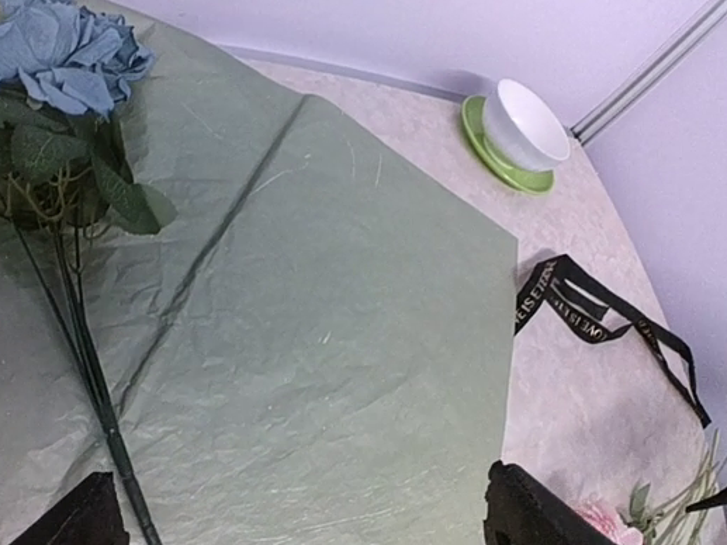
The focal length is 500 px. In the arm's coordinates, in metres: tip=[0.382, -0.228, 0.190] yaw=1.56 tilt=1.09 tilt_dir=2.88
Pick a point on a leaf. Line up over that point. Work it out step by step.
Leaf: at (41, 150)
Where the gripper would land: (161, 519)
Error right in the image: about -0.092 m
Error up in the image: about 0.143 m
Image right, in the arm's axes = (cos(yaw), sin(yaw)) = (cos(1.56), sin(1.56)) = (0.011, 1.000)
Image up, in the arm's axes = (-sin(yaw), cos(yaw)) = (-1.000, 0.011)
Move = error right * image right + error up * image up = -0.092 * (0.011, 1.000) + 0.143 * (-1.000, 0.011) = (-0.144, -0.090) m
New position = tip + move = (0.382, -0.228) + (-0.144, -0.090) = (0.238, -0.318) m
Length of the move = sqrt((-0.144)^2 + (-0.090)^2) = 0.170 m
Lined up before the move (within 0.02 m)? 0.170 >= 0.02, so no
